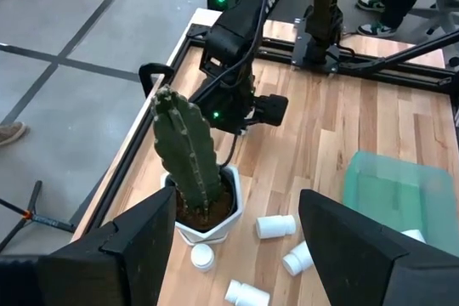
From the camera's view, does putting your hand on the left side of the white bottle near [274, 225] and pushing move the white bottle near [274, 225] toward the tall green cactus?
no
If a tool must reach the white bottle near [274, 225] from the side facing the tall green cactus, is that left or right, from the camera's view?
left
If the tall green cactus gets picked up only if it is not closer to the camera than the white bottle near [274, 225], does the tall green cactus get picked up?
no
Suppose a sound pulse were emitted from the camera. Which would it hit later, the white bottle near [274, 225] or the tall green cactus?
the white bottle
